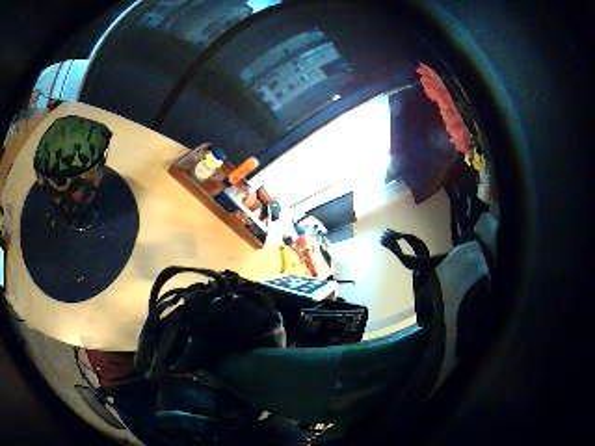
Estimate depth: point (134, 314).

roughly 22.9 cm

